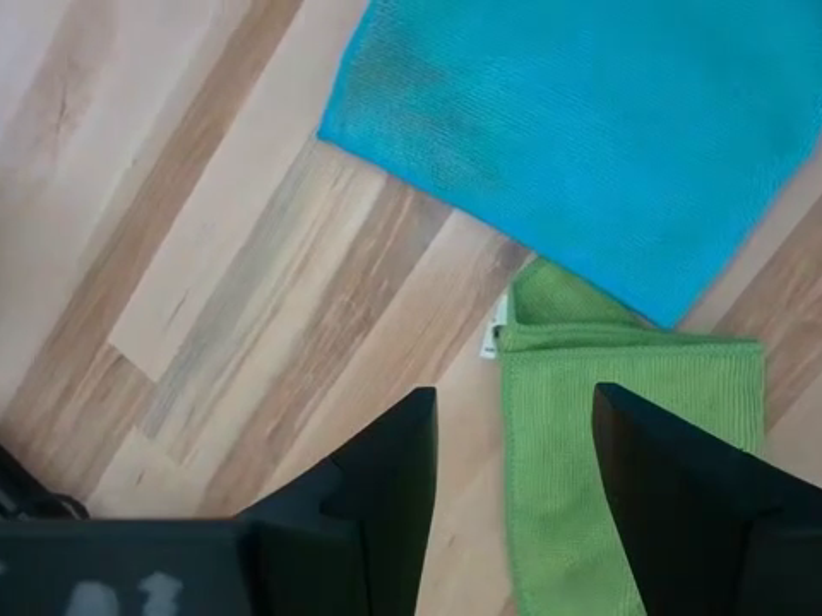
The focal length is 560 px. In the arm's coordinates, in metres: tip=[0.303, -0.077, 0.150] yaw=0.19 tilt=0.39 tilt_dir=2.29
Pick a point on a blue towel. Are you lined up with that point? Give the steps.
Blue towel: at (605, 120)
Where the gripper would land: (549, 352)
Offset right in the image ≈ 0.024 m
Offset up in the image ≈ 0.104 m
Image right, in the arm's axes = (cos(yaw), sin(yaw)) = (cos(0.19), sin(0.19)) = (0.982, 0.189)
Image up, in the arm's axes = (-sin(yaw), cos(yaw)) = (-0.189, 0.982)
Move = offset right · image right + offset up · image up = 0.024 · (0.982, 0.189) + 0.104 · (-0.189, 0.982) = (0.004, 0.107) m
Goal = tip + move = (0.303, -0.077) + (0.004, 0.107) = (0.307, 0.030) m
Distance to move = √(0.004² + 0.107²) = 0.107 m
Lined up (within 0.02 m)? 0.107 ≥ 0.02, so no
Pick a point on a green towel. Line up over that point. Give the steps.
Green towel: at (576, 343)
Where the gripper would land: (549, 352)
Offset right in the image ≈ 0.011 m
Offset up in the image ≈ 0.004 m
Image right, in the arm's axes = (cos(yaw), sin(yaw)) = (cos(0.19), sin(0.19)) = (0.982, 0.189)
Image up, in the arm's axes = (-sin(yaw), cos(yaw)) = (-0.189, 0.982)
Move = offset right · image right + offset up · image up = 0.011 · (0.982, 0.189) + 0.004 · (-0.189, 0.982) = (0.010, 0.006) m
Goal = tip + move = (0.303, -0.077) + (0.010, 0.006) = (0.313, -0.071) m
Distance to move = √(0.010² + 0.006²) = 0.012 m
Lined up to begin with (within 0.02 m)? 0.012 < 0.02, so yes
